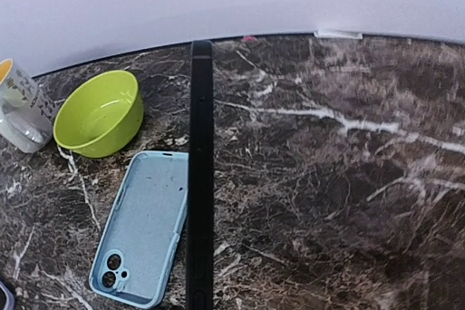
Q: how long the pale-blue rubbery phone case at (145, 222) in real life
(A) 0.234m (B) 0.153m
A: B
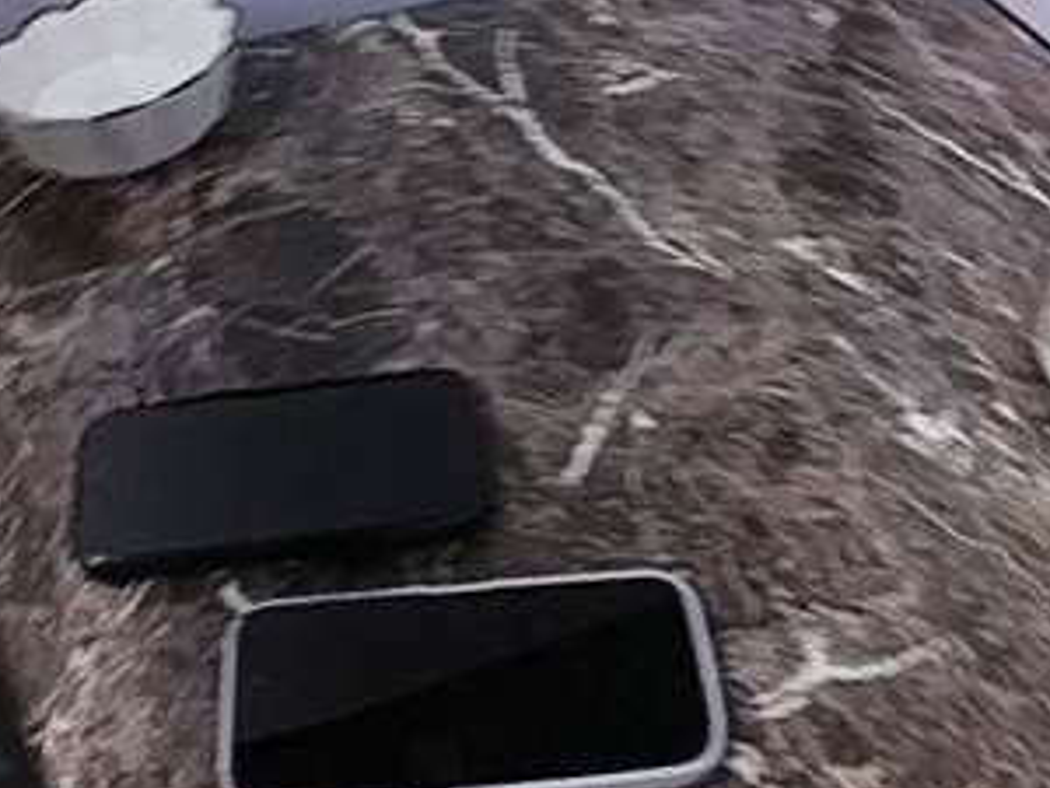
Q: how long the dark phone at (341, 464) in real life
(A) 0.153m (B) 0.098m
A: A
